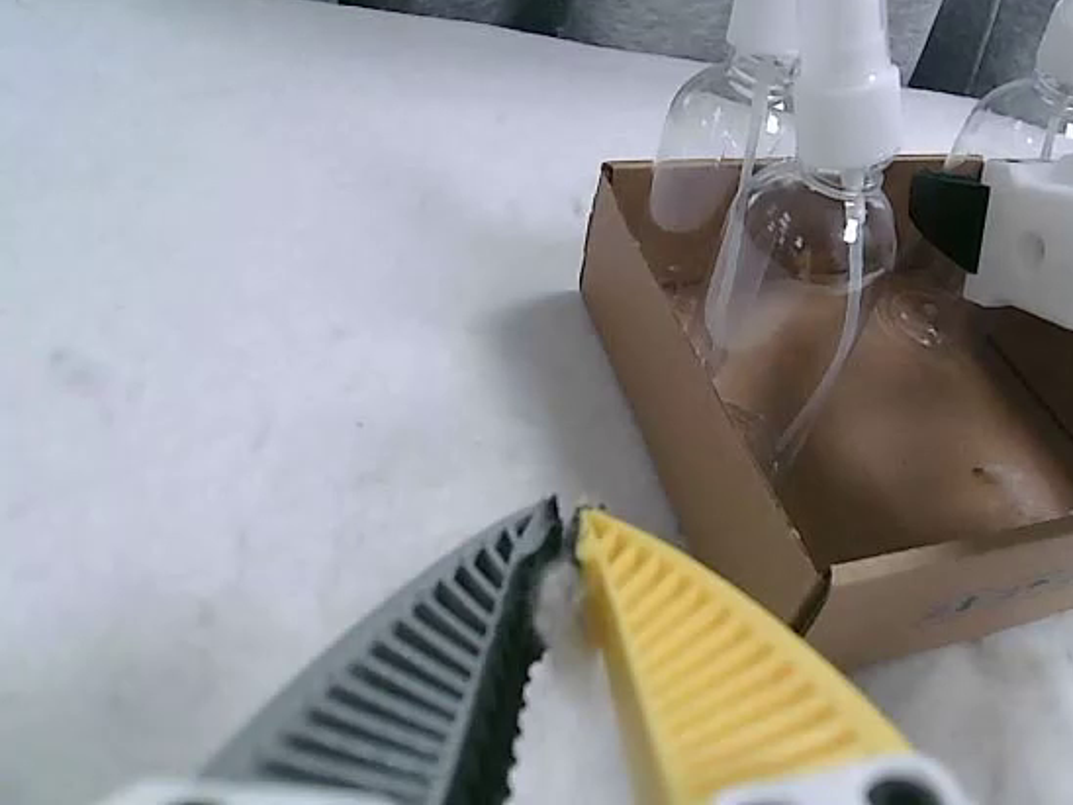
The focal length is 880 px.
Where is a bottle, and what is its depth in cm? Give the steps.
Position in the image: (807, 251)
Edge pixels: (746, 187), (893, 228)
Span in the image = sqrt((893 - 746)**2 + (228 - 187)**2) = 153 px
Actual span ~ 3.7 cm
Distance from the camera = focal length * actual span / span in the image = 880 * 3.7 / 153 = 21.3 cm
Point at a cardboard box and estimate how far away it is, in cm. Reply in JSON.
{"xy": [1028, 473], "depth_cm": 29.6}
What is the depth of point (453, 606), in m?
0.105
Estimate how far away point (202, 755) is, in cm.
18.8
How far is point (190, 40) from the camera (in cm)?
38.7
